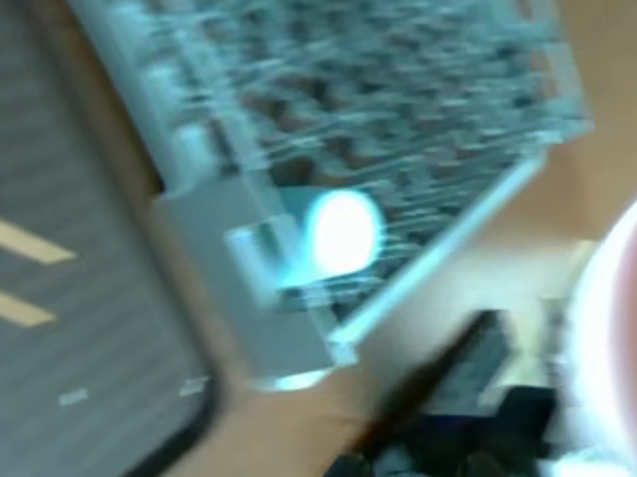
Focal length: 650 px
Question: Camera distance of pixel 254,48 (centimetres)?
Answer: 52.0 centimetres

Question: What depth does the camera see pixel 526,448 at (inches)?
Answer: 18.2 inches

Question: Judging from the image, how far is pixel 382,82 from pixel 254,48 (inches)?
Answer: 5.8 inches

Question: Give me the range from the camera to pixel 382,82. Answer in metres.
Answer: 0.619 metres

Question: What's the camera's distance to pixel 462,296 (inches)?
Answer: 27.5 inches

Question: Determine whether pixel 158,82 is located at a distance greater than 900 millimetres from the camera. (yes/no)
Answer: no

